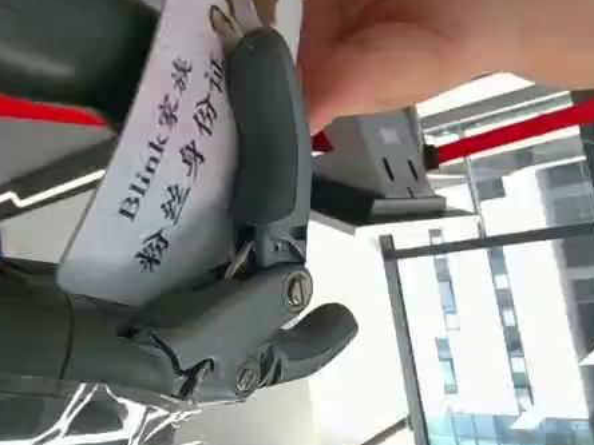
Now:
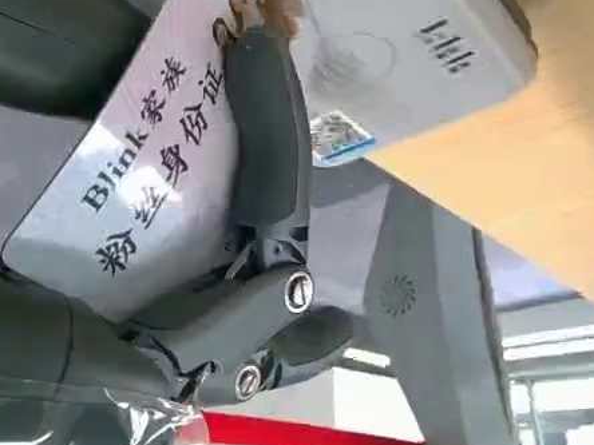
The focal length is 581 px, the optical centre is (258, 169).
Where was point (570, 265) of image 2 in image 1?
out of view
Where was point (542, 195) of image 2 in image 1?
out of view
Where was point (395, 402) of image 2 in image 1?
hidden
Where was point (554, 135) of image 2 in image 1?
out of view
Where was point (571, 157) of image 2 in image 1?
out of view
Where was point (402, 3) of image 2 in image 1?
out of view
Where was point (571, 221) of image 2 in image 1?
out of view
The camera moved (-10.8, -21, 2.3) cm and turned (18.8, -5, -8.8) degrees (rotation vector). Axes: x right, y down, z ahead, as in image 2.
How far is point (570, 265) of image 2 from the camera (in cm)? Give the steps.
Match in image 1: out of view, so can't triangulate
Estimated depth ≈ 37.9 cm
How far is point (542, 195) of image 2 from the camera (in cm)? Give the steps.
Match in image 1: out of view, so can't triangulate
Estimated depth ≈ 29.2 cm
